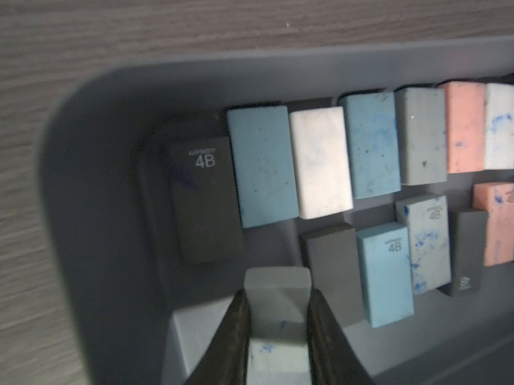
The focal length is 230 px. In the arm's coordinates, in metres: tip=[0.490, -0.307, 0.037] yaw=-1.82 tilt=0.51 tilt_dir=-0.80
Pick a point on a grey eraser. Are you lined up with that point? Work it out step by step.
Grey eraser: at (276, 318)
Spot straight below the gripper: (274, 304)
Gap right in the image ≈ -0.004 m
Gap up in the image ≈ 0.003 m
Image right, in the arm's axes = (cos(yaw), sin(yaw)) = (cos(-1.82), sin(-1.82)) = (-0.247, -0.969)
Image up, in the arm's axes = (-sin(yaw), cos(yaw)) = (0.969, -0.247)
Move = gap right × image right + gap up × image up = -0.004 × (-0.247, -0.969) + 0.003 × (0.969, -0.247) = (0.004, 0.003) m
Target = tip + move = (0.490, -0.307) + (0.004, 0.003) = (0.494, -0.304) m
Length of the move = √(0.004² + 0.003²) = 0.005 m
Lined up (within 0.02 m)? 0.005 < 0.02, so yes
